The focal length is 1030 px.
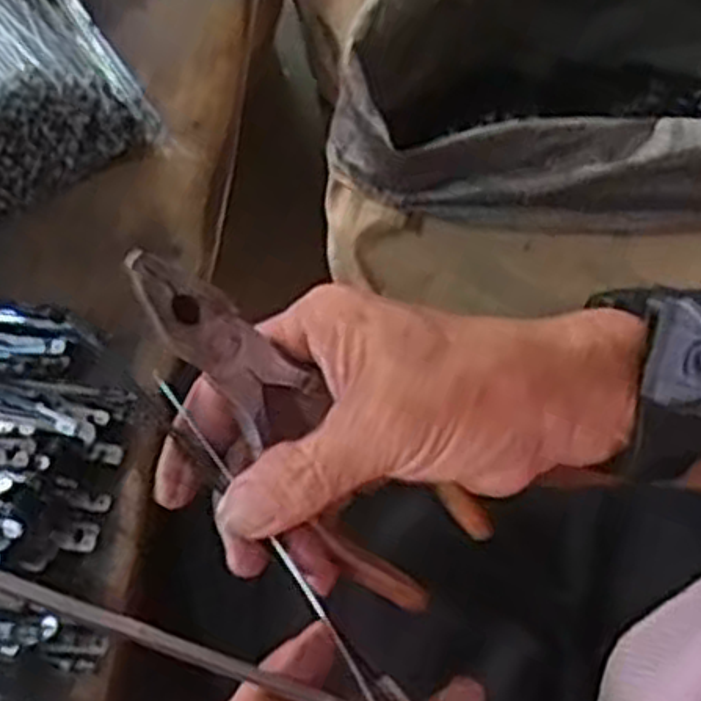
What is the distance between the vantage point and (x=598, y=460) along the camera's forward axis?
1.153 feet

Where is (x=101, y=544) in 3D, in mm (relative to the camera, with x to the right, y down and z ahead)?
(-106, 82, 438)

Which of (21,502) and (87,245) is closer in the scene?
(21,502)

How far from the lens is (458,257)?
67.5cm

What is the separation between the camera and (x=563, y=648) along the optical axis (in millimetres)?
448

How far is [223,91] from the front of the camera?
53.9 centimetres

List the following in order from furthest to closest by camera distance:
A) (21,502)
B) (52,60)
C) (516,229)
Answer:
(516,229) > (52,60) > (21,502)

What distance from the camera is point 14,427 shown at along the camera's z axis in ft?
1.366

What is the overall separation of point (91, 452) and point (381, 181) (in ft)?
0.893

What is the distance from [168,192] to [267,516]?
9.73 inches

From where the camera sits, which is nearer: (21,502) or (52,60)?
(21,502)

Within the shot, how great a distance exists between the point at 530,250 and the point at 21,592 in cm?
39.2

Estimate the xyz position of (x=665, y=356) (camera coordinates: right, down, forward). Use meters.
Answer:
(0.089, 0.001, 0.302)

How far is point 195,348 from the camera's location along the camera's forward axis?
12.05 inches

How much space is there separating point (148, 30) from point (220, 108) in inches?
2.82

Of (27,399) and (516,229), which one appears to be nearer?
(27,399)

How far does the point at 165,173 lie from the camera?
51.4cm

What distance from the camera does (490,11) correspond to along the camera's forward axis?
2.501ft

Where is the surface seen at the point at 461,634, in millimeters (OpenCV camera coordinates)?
(41, 107, 407)

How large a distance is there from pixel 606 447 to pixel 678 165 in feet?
0.981

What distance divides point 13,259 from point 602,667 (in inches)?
12.87

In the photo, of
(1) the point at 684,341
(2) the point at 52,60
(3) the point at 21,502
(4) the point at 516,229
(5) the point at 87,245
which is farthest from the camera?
(4) the point at 516,229

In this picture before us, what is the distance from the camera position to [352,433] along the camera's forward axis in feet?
1.017
